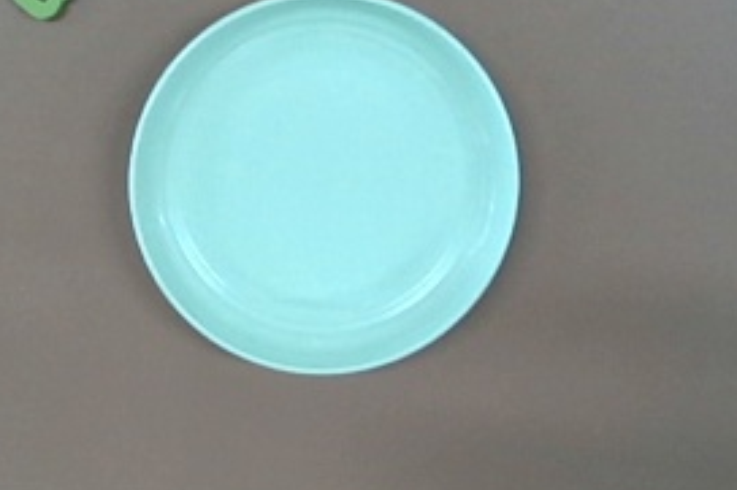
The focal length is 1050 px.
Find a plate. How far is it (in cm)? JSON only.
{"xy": [323, 169], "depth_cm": 55.0}
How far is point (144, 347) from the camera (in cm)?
58.1
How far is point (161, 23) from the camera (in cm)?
53.9
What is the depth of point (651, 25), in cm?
53.2
